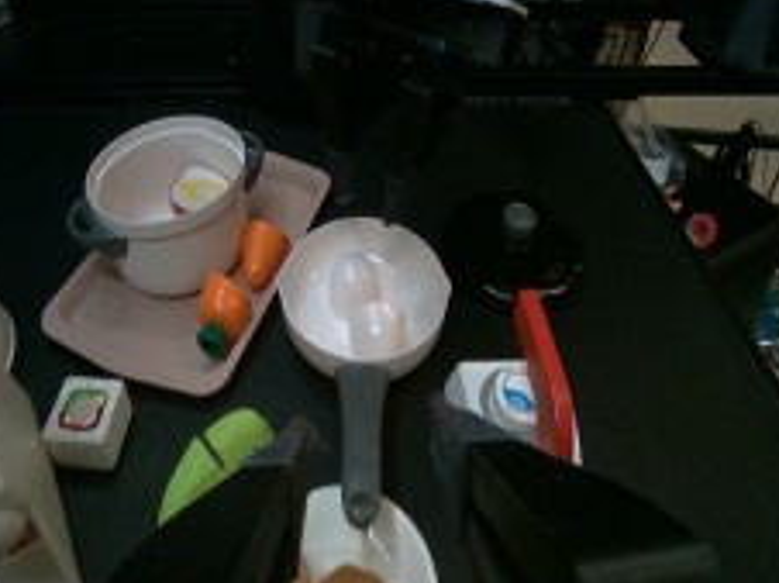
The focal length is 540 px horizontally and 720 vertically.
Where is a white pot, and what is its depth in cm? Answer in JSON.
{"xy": [101, 219], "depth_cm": 37.9}
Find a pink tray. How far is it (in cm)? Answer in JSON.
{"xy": [125, 332], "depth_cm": 40.0}
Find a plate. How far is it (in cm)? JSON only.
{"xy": [394, 550], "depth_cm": 30.5}
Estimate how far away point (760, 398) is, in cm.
38.2
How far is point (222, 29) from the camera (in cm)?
69.3
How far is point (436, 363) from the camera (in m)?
0.394
